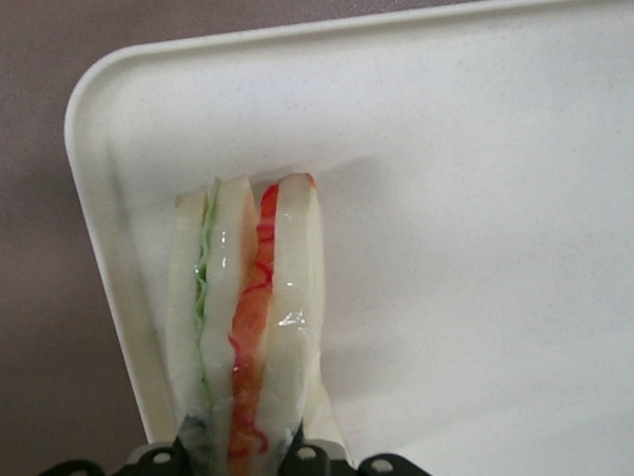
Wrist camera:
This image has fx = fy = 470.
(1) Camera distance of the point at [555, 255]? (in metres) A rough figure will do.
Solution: 0.20 meters
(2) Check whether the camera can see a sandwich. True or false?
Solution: true
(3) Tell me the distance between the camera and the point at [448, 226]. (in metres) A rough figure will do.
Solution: 0.19 meters
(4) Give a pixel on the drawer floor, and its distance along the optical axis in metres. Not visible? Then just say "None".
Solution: None
